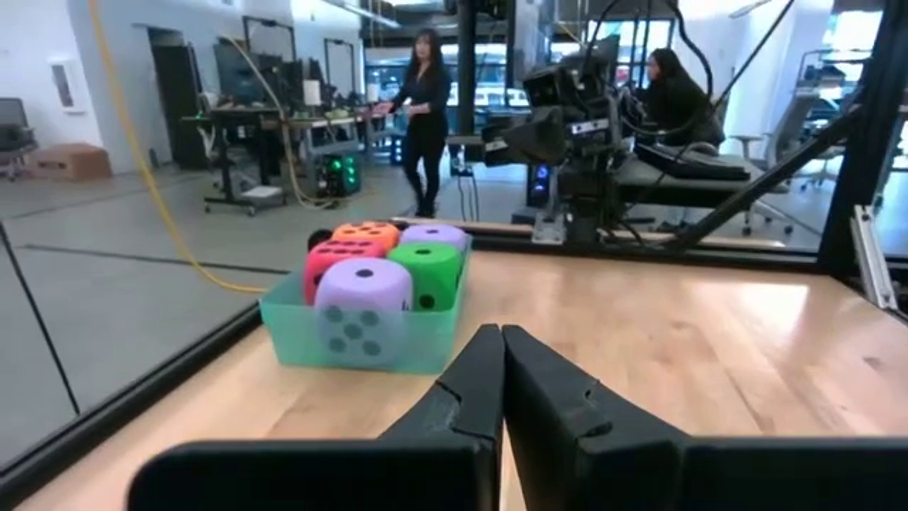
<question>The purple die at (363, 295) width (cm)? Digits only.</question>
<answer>7.9</answer>
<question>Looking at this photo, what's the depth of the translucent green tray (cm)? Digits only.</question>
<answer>39.8</answer>
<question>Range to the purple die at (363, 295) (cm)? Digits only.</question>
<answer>38.6</answer>
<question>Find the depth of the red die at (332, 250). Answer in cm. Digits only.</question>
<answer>48.0</answer>
